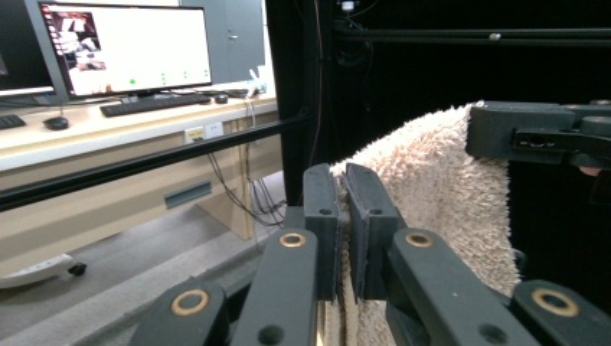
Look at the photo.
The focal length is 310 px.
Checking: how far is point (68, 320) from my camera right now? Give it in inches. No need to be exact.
49 in.

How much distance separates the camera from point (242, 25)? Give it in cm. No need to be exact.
Somewhere near 457 cm.

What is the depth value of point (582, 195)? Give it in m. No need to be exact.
Its depth is about 0.88 m.

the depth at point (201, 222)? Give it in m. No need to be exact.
It's 1.86 m away.

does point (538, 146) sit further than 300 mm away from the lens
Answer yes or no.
no

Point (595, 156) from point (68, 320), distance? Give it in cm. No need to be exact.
About 166 cm, straight-line.

